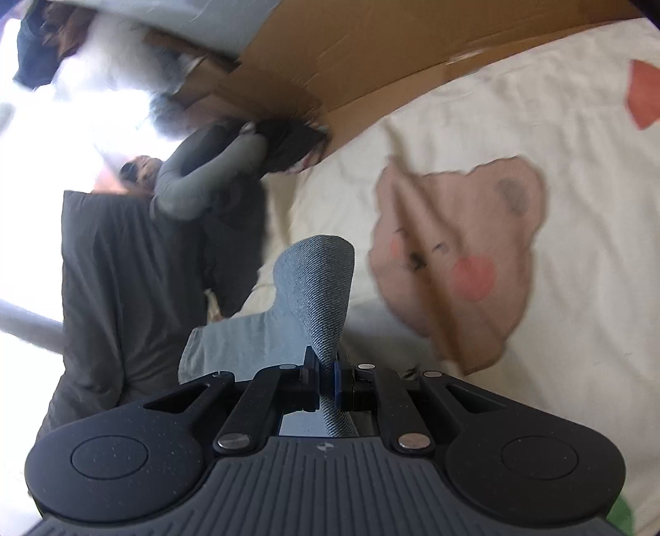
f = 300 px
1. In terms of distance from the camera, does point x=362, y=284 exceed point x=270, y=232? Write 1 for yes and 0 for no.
0
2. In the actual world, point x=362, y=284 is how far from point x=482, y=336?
about 14.6 centimetres
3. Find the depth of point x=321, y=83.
about 47.3 centimetres
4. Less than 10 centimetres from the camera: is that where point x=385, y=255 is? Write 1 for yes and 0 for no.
0
